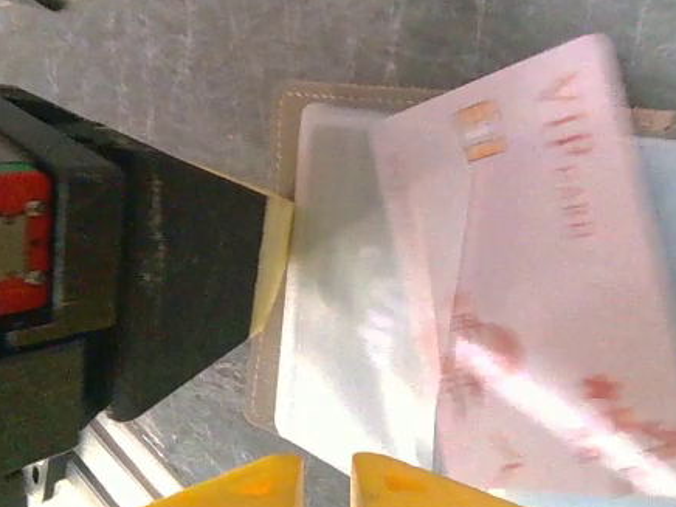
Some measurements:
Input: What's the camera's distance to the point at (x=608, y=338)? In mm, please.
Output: 120 mm
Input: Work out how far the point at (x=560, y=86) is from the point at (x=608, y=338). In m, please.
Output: 0.051 m
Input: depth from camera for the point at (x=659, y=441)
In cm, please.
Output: 11.7 cm
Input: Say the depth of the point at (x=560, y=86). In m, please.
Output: 0.120 m
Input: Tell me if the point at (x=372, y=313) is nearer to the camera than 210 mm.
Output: yes
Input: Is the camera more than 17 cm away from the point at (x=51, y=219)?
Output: no
